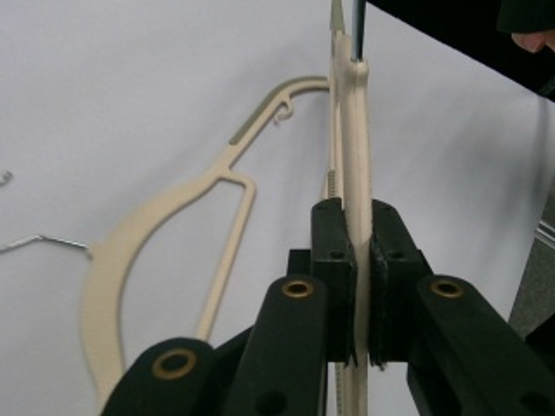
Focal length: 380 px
Operator: From where this photo was taken, how far away is point (370,47), in cm?
Robot: 38.6 cm.
Operator: From where this photo was taken, how far away is point (35,234), in cm?
Robot: 21.7 cm.
Operator: From where this photo was taken, how far away is point (68,186), in cm?
Robot: 23.7 cm.
Operator: From where this photo was taken, how far away is point (448,160), in cm?
Robot: 30.4 cm.
Operator: From where this photo was taken, how far away is point (125,273), in cm?
Robot: 21.0 cm.
Operator: From where this photo was taken, how far away is point (198,25), in cm?
Robot: 35.6 cm.
Operator: is point (99,143) closer than 16 cm to the camera
Robot: No.
